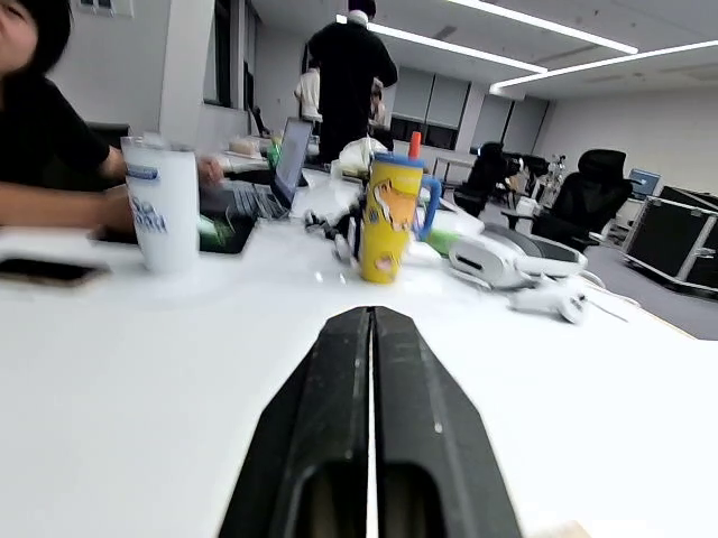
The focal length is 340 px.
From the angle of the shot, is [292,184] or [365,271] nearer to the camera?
[365,271]

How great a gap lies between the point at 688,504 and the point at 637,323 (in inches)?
17.36

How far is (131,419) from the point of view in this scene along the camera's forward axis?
263 mm

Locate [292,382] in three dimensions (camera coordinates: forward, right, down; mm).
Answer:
(67, -15, 18)

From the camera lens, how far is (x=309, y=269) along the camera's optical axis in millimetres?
609

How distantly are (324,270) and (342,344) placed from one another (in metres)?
0.550

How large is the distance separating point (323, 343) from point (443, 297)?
21.21 inches

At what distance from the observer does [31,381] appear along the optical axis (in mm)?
280

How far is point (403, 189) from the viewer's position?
1.735 ft

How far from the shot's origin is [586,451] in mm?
310

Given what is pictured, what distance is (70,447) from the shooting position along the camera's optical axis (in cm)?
23.4

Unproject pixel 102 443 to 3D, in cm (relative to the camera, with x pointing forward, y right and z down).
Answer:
(24.1, -18.7, 10.7)

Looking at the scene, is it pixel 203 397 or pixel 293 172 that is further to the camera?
pixel 293 172

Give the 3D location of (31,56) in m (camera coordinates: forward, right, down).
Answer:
(0.629, -0.639, -0.453)

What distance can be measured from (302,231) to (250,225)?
4.68 inches

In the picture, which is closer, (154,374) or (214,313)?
(154,374)

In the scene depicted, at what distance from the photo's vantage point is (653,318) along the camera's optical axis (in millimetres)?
655

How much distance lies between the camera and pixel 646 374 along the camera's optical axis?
45.6 centimetres

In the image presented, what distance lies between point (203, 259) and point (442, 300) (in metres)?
0.411

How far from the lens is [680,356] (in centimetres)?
52.0

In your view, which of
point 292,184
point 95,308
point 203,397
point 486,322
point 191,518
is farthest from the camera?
point 292,184

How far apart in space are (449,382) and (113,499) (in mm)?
248

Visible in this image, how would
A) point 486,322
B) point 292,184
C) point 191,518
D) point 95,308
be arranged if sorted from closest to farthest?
point 191,518 < point 95,308 < point 486,322 < point 292,184
